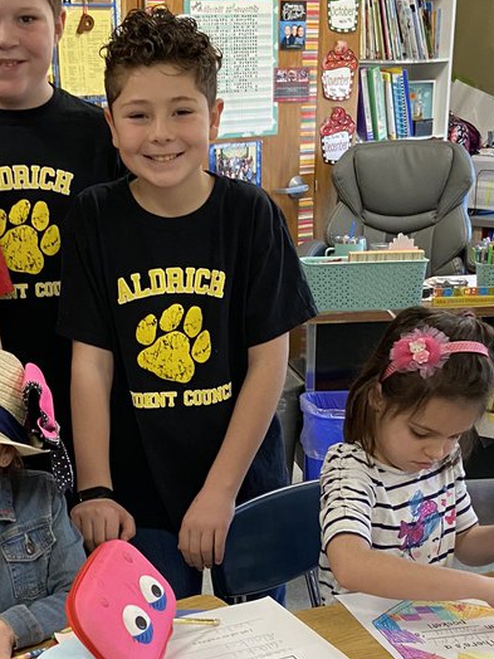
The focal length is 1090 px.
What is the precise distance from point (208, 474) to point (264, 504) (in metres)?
0.11

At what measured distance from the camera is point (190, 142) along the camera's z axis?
1.76 m

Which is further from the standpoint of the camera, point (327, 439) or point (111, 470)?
point (327, 439)

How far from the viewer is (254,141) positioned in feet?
16.3

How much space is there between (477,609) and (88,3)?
3.40 m

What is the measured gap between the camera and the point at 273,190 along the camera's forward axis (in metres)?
5.11

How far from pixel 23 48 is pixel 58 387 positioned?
1.92ft

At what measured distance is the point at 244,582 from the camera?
1.82 m

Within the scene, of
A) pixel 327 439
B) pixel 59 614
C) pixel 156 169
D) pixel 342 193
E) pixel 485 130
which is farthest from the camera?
pixel 485 130

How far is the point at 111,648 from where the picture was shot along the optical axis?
1.21 meters

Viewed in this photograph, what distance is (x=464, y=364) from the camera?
172cm

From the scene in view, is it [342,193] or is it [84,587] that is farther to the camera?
[342,193]

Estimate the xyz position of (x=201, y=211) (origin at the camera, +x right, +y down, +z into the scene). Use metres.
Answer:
(-0.08, -0.19, 1.83)

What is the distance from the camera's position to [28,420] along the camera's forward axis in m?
1.53

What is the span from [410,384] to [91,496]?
544 mm

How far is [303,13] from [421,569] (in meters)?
3.86

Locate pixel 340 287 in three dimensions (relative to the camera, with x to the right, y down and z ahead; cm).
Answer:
(28, -12, 338)

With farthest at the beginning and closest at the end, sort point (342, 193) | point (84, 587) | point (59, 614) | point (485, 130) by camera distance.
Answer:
point (485, 130), point (342, 193), point (59, 614), point (84, 587)

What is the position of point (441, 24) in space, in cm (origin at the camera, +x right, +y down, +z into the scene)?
(96, -151, 588)

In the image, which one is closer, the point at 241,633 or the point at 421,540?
the point at 241,633

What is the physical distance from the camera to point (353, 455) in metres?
1.80

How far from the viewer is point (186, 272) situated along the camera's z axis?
5.94 ft

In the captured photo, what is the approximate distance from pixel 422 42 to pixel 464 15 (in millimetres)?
1032
